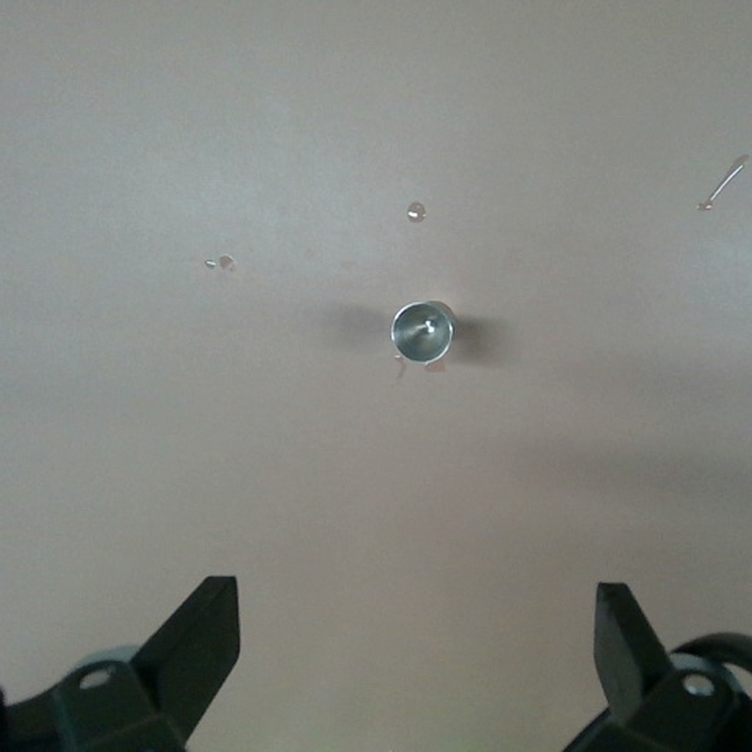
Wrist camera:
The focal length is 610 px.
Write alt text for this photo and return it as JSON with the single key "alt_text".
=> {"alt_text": "A small metal cup on a pale surface with a few clear wet-looking marks, viewed from above between two dark gripper fingers."}
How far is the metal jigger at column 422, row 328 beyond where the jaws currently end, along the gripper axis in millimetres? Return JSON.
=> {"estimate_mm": 432}
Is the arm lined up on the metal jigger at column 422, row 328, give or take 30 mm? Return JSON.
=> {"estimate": false}
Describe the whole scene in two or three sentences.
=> A small, shiny metal cup stands on a plain, light greyish-beige surface, seen from above. A few clear marks that look like drops or smears of liquid are scattered around it. Two dark gripper fingers reach in from the bottom corners.
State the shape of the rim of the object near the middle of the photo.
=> The rim is round.
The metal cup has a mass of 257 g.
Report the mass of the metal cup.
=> The metal cup has a mass of 257 g.
